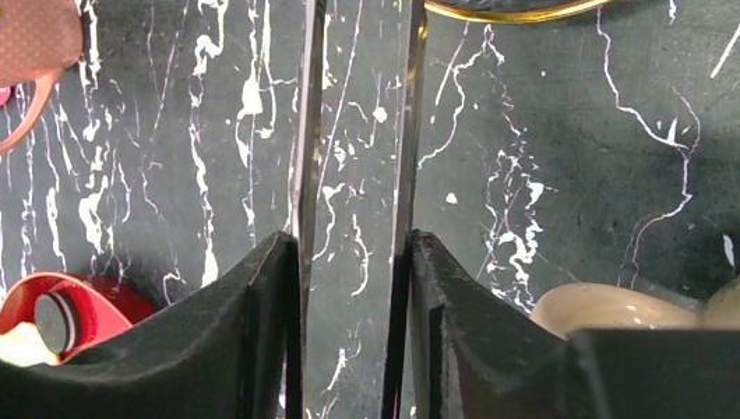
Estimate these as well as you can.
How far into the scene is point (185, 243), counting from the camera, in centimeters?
36.5cm
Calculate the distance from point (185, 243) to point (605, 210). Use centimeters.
24.6cm
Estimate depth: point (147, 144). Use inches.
14.5in
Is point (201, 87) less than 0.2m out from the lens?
No
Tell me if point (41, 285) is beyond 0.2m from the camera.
Yes
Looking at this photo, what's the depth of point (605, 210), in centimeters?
21.5cm
